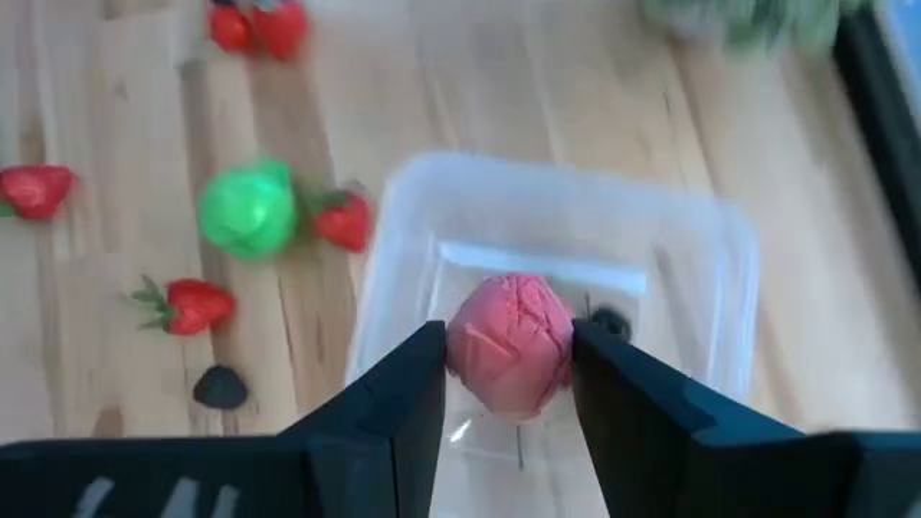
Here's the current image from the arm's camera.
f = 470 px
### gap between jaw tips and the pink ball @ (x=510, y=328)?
From the fingertips, the distance to the pink ball @ (x=510, y=328) comes to 1.3 centimeters.

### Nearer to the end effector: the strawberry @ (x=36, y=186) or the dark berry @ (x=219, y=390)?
Of the dark berry @ (x=219, y=390) and the strawberry @ (x=36, y=186), the fingers are closer to the dark berry.

